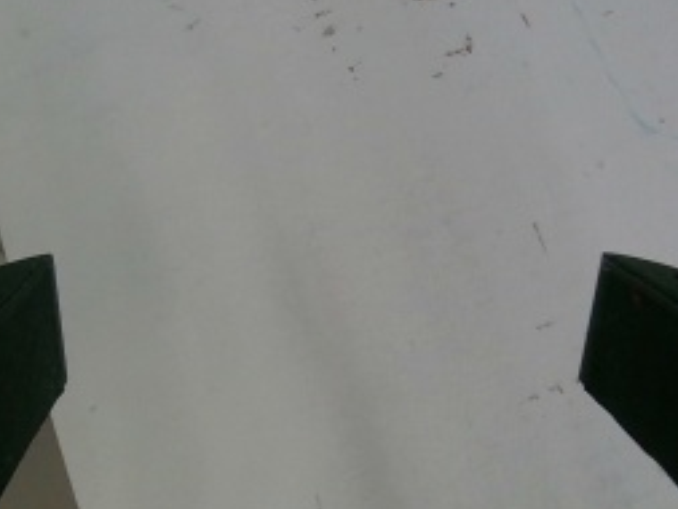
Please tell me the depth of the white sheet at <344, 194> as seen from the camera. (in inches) Around 10.9in.
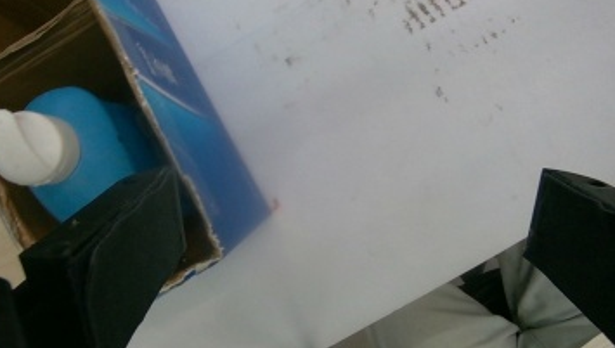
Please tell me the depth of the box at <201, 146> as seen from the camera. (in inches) Around 9.7in.
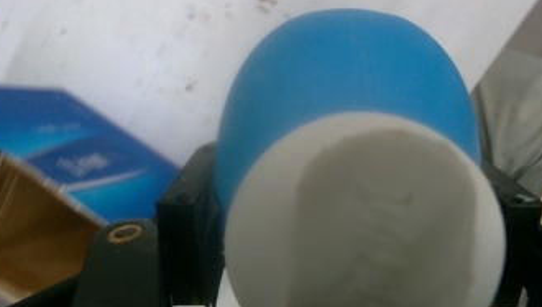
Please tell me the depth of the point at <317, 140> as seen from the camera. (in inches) Around 2.2in.
